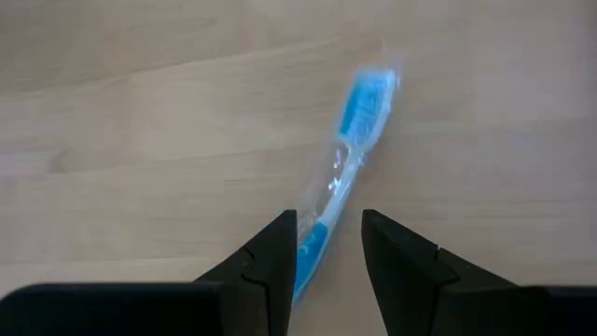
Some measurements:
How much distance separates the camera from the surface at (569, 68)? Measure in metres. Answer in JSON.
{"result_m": 0.115}
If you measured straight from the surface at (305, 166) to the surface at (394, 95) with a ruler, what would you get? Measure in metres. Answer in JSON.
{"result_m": 0.049}
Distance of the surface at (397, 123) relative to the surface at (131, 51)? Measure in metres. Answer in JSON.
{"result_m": 0.139}
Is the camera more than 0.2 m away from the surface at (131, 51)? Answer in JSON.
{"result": false}
